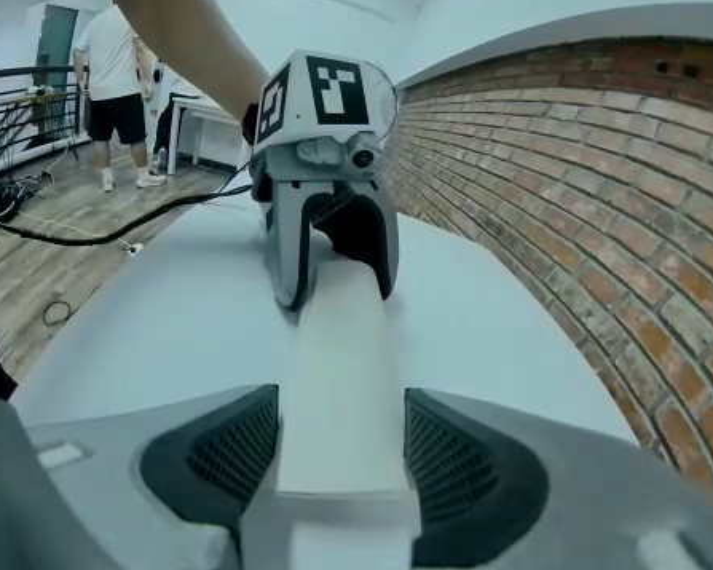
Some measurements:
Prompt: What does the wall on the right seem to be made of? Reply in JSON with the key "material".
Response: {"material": "brick"}

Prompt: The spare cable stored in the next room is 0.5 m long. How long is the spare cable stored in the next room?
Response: 0.5 m

Prompt: Does the spot at pixel (340, 380) sit beyond the 0.06 m mark from the camera? Return JSON.
Response: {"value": true}

Prompt: What's the distance from my viewpoint to the surface at (335, 102)? Give it in metres. Return JSON.
Response: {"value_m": 0.151}

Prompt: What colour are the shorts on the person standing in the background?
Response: Black

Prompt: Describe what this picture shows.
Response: A wide-angle view from a gripper shows its jaws around a pale block on a white table, with a second gripper bearing black-and-white markers at the block's far end, a brick wall on the right and people in the background on the left.

